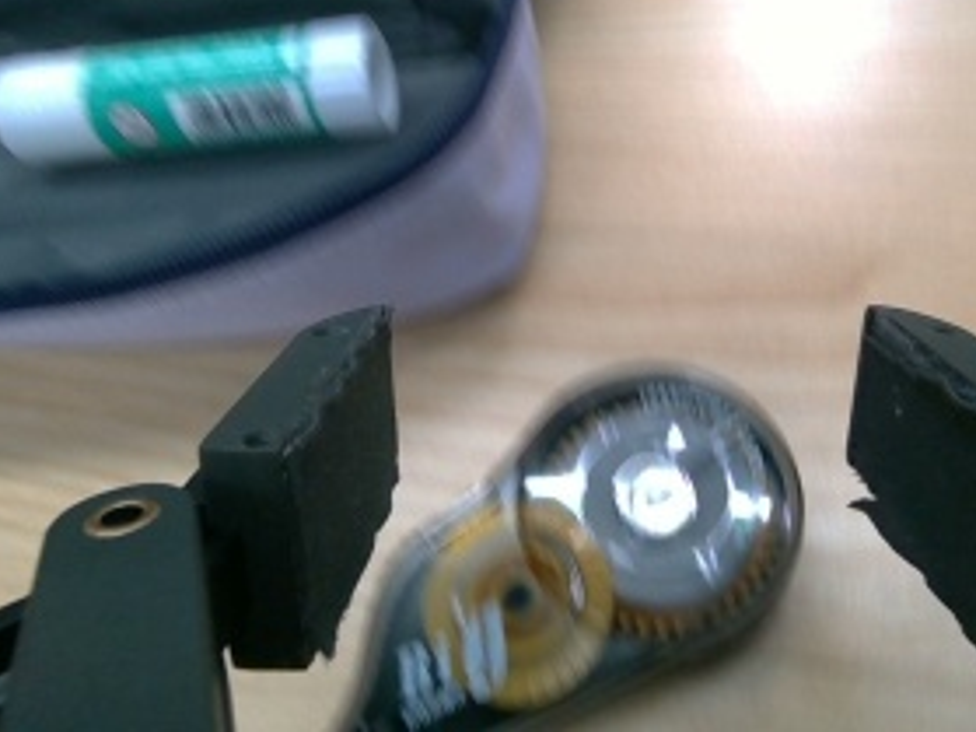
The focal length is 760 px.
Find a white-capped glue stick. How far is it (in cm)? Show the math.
Location: (288, 82)
Edge pixels: (183, 41), (195, 149)
Apparent span = √((195 - 183)² + (149 - 41)²) = 109 px
True span ≈ 2.6 cm
Distance from the camera = focal length · true span / apparent span = 760 · 2.6 / 109 = 18.1 cm
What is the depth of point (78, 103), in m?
0.18
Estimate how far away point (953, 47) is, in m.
0.20
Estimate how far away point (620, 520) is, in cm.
12.4
